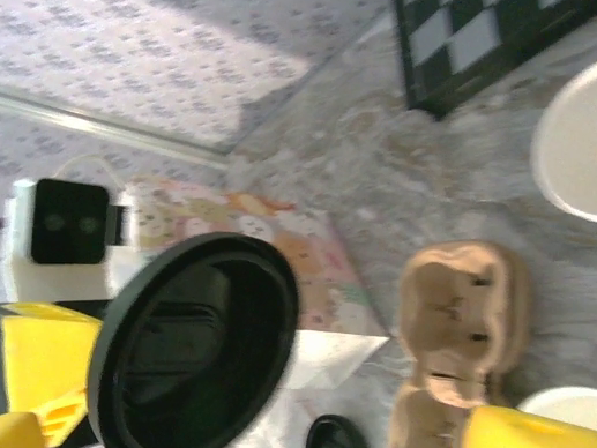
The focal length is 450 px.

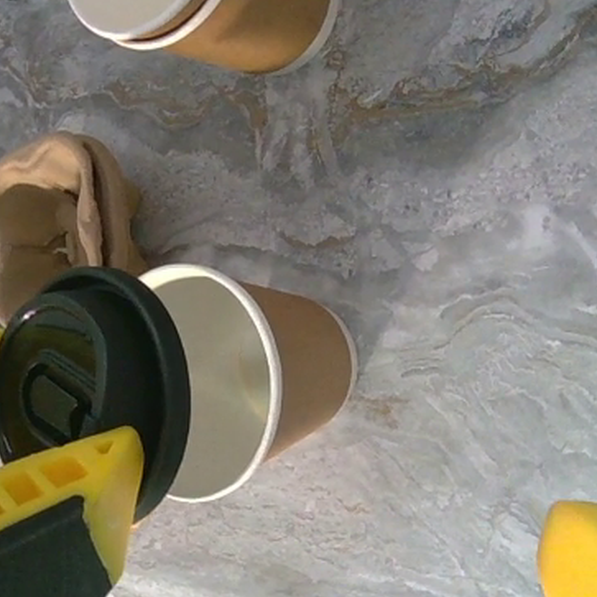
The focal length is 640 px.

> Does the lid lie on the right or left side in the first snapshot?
Left.
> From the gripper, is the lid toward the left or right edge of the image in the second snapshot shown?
Left.
